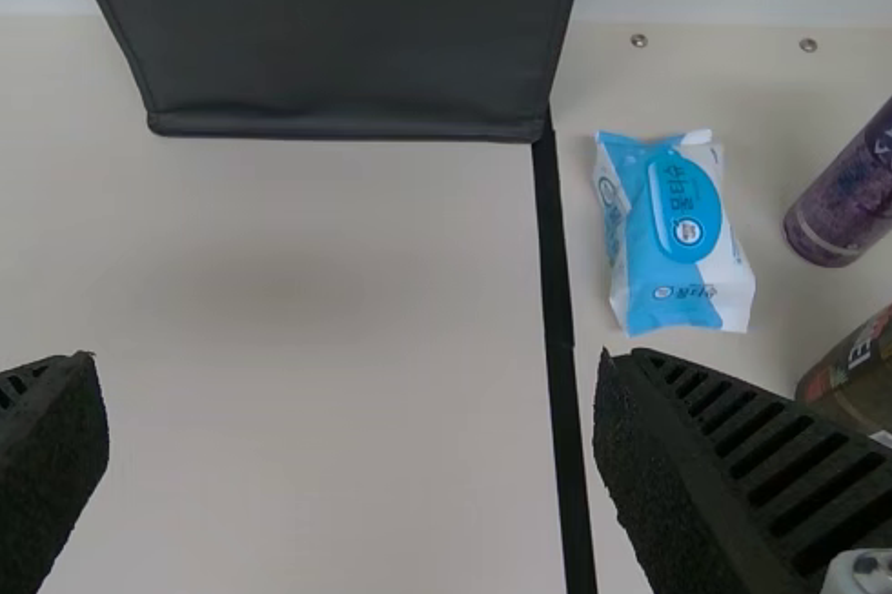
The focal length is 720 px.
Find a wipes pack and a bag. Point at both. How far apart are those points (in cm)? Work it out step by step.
Wipes pack: at (681, 272), depth ≈ 43.9 cm
Bag: at (268, 11), depth ≈ 43.9 cm
Offset across the image ≈ 30.1 cm
Depth offset = 43.9 - 43.9 = 0.0 cm
Distance = sqrt(offset across the image^2 + depth offset^2) = sqrt(30.1^2 + 0.0^2) = 30.1 cm
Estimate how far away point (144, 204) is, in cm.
51.4
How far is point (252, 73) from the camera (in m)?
0.490
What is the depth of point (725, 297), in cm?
44.7
